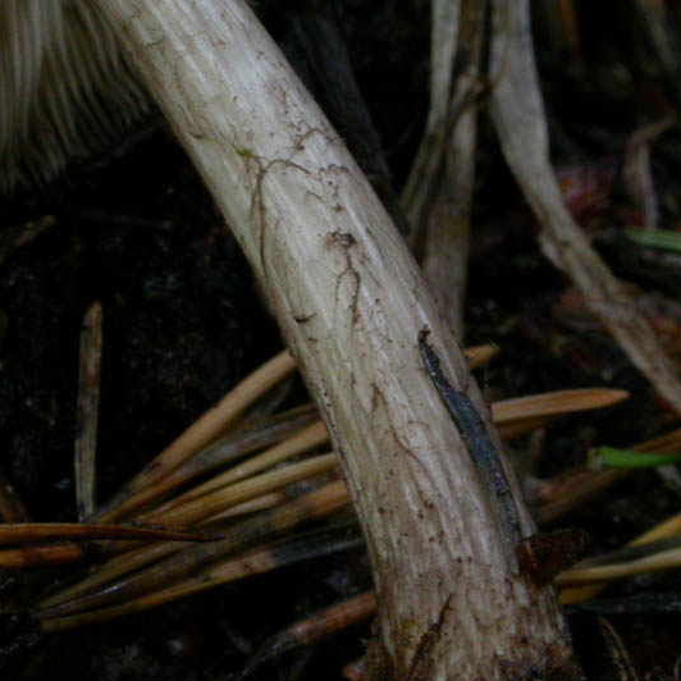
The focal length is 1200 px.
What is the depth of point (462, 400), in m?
0.062
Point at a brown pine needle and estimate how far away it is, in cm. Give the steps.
Location: (211, 577)
Edge pixels: (42, 629), (357, 534)
Apparent size = sqrt((357 - 42)**2 + (629 - 534)**2) = 329 px
Real size ~ 1.9 cm
Distance = focal length * real size / apparent size = 1200 * 1.9 / 329 = 6.9 cm
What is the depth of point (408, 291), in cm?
6.3
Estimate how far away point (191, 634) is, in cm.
7.0
